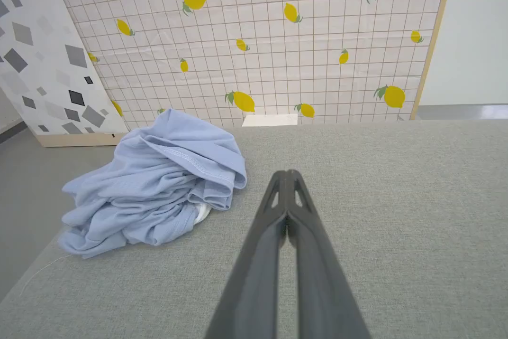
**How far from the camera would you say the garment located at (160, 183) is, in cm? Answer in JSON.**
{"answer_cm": 23.1}

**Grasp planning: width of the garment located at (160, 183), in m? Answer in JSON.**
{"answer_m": 0.123}

